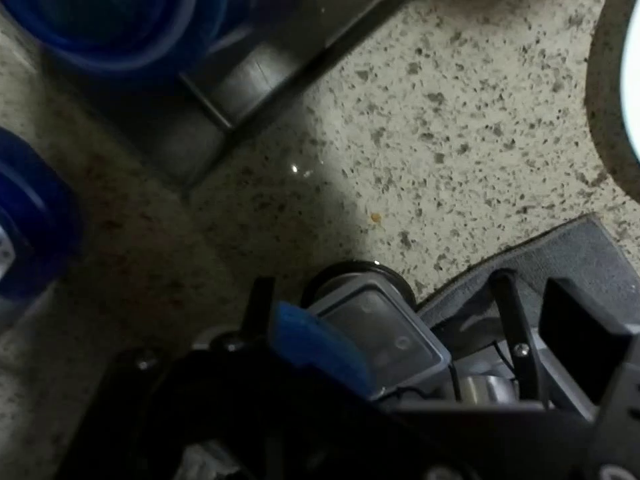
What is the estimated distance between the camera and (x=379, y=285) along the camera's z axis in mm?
270

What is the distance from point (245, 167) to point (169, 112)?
0.057 m

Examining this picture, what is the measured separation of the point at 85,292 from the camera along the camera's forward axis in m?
0.386

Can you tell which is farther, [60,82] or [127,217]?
[127,217]

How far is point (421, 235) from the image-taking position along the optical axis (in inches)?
13.15

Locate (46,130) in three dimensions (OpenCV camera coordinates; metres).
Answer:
(-0.179, -0.072, 0.319)

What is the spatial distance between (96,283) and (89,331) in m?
0.037

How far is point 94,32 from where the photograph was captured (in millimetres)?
173

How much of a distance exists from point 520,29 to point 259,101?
15.1 cm

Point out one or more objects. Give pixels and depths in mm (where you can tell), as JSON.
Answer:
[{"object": "blue sponge", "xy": [320, 347], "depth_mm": 269}, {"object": "kitchen tabletop", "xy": [432, 147], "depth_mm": 302}, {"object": "clear container", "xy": [376, 317]}]

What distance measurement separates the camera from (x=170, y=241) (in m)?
0.354

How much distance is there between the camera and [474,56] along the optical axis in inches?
10.79

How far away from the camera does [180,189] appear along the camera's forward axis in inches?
13.08

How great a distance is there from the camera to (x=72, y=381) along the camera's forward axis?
34.9 centimetres

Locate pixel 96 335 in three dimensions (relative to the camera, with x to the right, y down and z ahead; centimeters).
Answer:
(-17.3, 7.4, 37.7)

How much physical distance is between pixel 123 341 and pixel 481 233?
28.7 centimetres

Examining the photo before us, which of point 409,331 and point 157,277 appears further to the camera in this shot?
point 157,277

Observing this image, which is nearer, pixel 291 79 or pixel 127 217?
pixel 291 79
